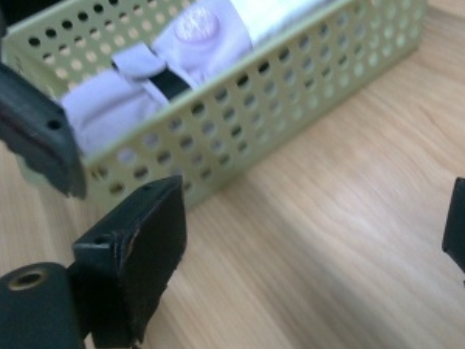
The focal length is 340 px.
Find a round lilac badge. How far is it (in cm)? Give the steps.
Pixel: (196, 28)
Edges: (177, 24), (217, 24)
Span in pixels = 217 - 177 = 40 px
Physical span ≈ 2.7 cm
Distance from the camera = focal length · physical span / span in pixels = 340 · 2.7 / 40 = 23.0 cm
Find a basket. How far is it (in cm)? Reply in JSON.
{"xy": [230, 120], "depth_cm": 19.6}
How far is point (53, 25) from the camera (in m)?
0.272
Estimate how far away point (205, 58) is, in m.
0.215
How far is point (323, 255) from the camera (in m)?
0.195
